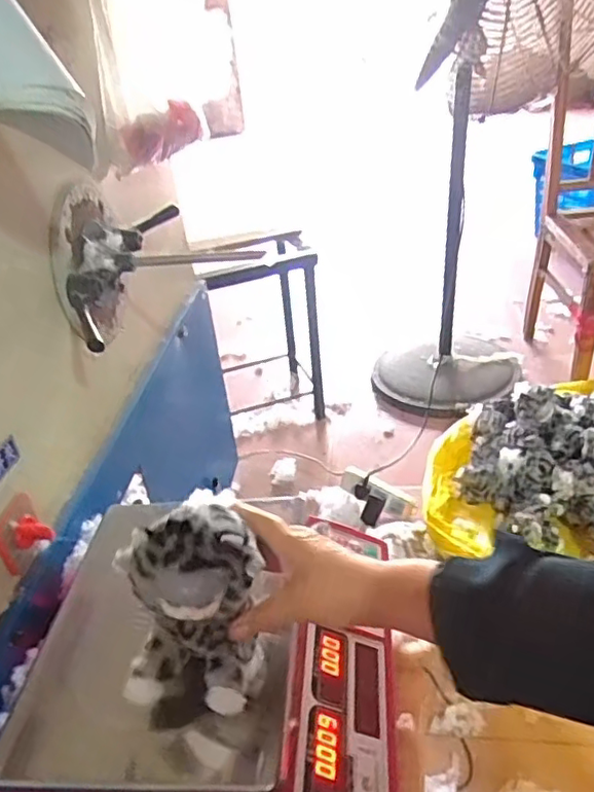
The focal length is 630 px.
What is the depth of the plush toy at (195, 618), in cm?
47.5
